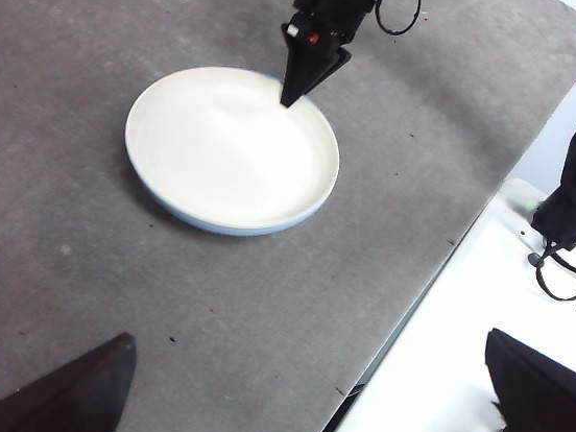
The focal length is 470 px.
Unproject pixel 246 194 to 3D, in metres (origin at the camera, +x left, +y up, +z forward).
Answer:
(0.044, 0.023, 0.507)

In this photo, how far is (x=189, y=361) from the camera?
41.8 cm

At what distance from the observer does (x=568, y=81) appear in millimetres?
732

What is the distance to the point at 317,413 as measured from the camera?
16.14 inches

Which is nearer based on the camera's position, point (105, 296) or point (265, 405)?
point (265, 405)

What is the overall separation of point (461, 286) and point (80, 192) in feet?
1.339

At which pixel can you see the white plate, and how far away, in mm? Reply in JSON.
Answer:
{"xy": [226, 151], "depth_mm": 529}

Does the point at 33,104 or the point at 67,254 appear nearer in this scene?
the point at 67,254

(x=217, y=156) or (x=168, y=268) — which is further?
(x=217, y=156)

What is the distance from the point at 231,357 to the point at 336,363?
9.7 cm

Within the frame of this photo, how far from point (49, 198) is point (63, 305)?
11.6cm

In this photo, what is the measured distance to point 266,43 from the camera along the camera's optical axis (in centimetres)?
66.3

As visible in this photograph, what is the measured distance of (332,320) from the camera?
459mm

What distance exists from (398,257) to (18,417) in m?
0.459

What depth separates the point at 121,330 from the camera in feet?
1.392

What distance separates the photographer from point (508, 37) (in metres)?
0.769

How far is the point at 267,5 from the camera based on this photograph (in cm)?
71.0

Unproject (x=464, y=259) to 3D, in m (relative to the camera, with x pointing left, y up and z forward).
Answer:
(-0.198, -0.048, 0.521)
